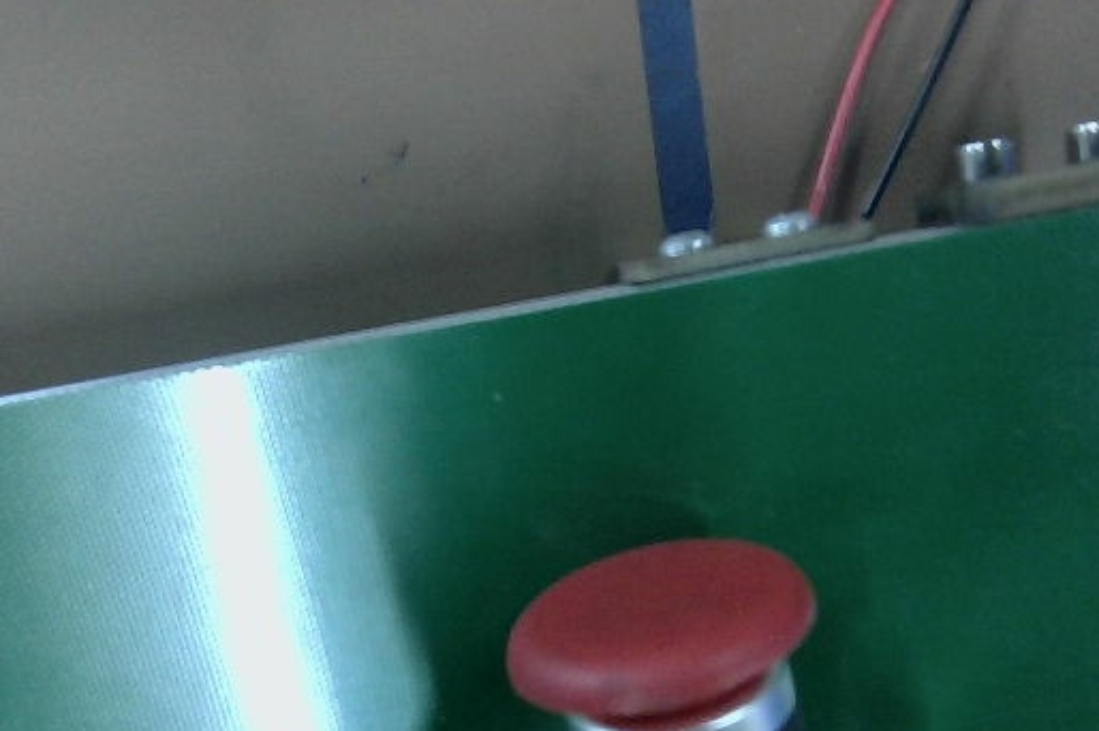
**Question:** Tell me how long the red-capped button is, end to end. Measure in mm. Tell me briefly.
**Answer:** It comes to about 41 mm.

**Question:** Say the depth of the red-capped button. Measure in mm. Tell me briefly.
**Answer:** Roughly 125 mm.

